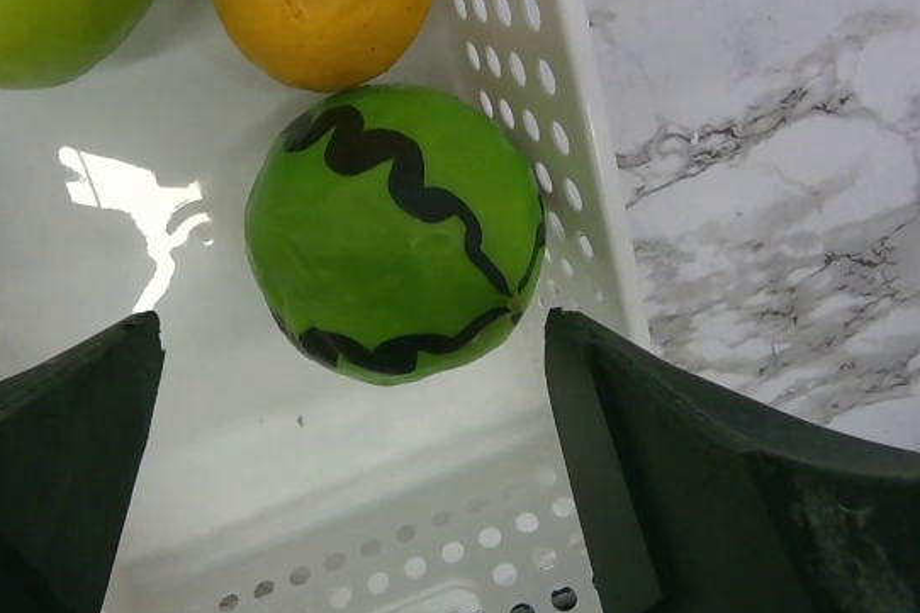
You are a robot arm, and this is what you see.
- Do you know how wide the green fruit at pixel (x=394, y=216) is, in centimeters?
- 7.2 cm
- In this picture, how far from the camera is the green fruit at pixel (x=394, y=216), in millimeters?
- 147 mm
